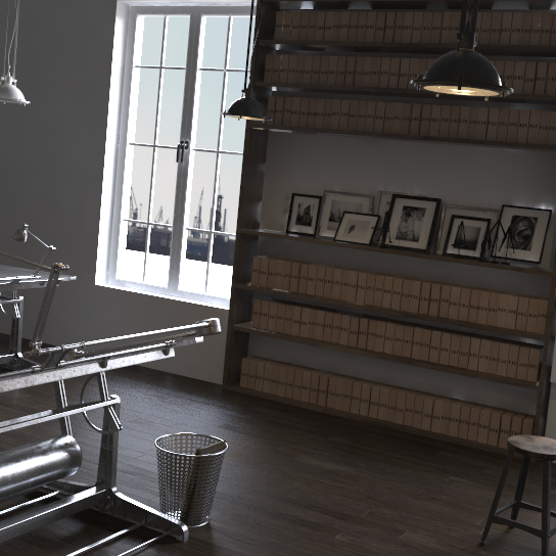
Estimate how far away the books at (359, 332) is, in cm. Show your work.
Edges: (360, 317), (358, 348)
Physical size ≈ 22.4 cm
Apparent size = √((360 − 358)² + (348 − 317)²) = 31 px
Focal length ≈ 910 px
Distance = focal length × physical size ÷ apparent size = 910 × 22.4 ÷ 31 = 657.5 cm
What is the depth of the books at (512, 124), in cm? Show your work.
Edges: (514, 109), (510, 143)
Physical size ≈ 23.3 cm
Apparent size = √((514 − 510)² + (143 − 109)²) = 34 px
Distance = focal length × physical size ÷ apparent size = 910 × 23.3 ÷ 34 = 623.6 cm
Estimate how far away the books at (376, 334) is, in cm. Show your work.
Edges: (378, 320), (374, 351)
Physical size ≈ 22.7 cm
Apparent size = √((378 − 374)² + (351 − 320)²) = 31 px
Distance = focal length × physical size ÷ apparent size = 910 × 22.7 ÷ 31 = 666.4 cm
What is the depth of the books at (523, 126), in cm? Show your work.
Edges: (525, 109), (521, 144)
Physical size ≈ 23.3 cm
Apparent size = √((525 − 521)² + (144 − 109)²) = 35 px
Distance = focal length × physical size ÷ apparent size = 910 × 23.3 ÷ 35 = 605.8 cm
